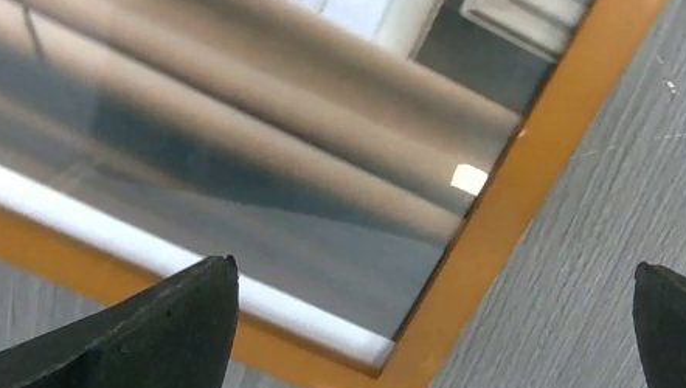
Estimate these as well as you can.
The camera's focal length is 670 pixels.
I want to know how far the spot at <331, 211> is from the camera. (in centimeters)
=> Roughly 26.4 centimeters from the viewpoint.
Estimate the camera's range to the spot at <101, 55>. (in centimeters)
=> Close to 25.6 centimeters.
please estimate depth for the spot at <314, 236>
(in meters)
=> It's about 0.272 meters away.
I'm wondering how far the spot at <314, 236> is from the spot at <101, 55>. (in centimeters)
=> It's about 10.2 centimeters.
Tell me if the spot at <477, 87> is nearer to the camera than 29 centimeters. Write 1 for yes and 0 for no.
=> 1
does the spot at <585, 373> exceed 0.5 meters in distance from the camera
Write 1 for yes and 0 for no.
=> 0
